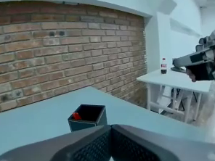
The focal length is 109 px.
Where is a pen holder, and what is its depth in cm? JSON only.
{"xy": [88, 117], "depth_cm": 33.3}
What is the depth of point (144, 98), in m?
1.405
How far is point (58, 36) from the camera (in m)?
0.692
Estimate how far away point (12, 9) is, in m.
0.489
